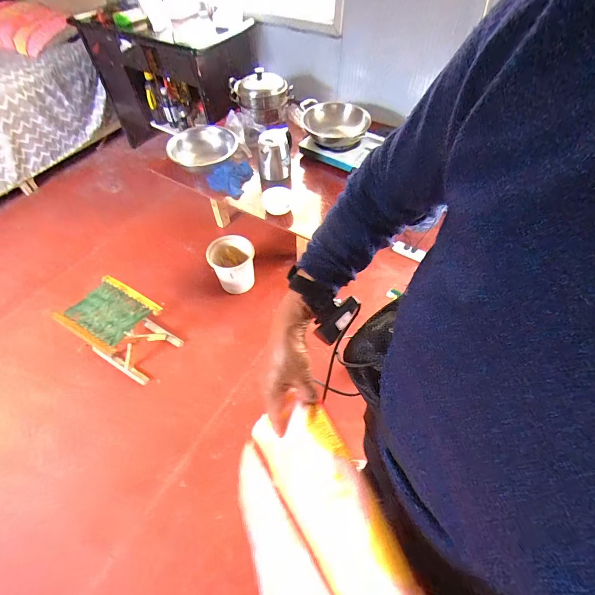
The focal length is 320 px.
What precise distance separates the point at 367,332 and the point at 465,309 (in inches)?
5.15

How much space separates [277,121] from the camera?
1.556m

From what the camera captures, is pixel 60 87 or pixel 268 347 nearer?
pixel 268 347

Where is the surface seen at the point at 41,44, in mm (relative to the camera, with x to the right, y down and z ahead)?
(-1302, -1288, 1627)

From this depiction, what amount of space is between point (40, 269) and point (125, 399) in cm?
86.0

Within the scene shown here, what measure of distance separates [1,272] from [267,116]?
147.8 centimetres

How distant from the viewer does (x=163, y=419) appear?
121.3cm

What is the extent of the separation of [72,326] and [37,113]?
54.46 inches

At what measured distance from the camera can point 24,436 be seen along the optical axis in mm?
1168

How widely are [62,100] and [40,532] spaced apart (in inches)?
79.87

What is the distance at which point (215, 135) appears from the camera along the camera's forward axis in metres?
1.438

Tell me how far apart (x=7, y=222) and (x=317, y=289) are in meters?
2.064

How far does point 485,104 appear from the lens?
243 mm

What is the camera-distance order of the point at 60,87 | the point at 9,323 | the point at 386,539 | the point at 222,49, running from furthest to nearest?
1. the point at 60,87
2. the point at 222,49
3. the point at 9,323
4. the point at 386,539

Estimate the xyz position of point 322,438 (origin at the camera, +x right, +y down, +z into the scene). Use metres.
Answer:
(0.032, 0.177, 0.402)

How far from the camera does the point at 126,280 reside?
5.083 feet

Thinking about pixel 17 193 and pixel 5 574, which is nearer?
pixel 5 574

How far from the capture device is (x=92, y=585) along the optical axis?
94.0cm

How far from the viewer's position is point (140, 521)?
102.3cm

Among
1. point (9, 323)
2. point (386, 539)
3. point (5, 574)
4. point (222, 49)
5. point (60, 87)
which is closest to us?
point (386, 539)

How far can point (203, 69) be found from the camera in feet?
4.664

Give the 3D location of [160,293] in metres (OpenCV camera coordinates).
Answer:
(-0.676, -0.018, 1.575)

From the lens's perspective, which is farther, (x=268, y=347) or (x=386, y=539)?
(x=268, y=347)
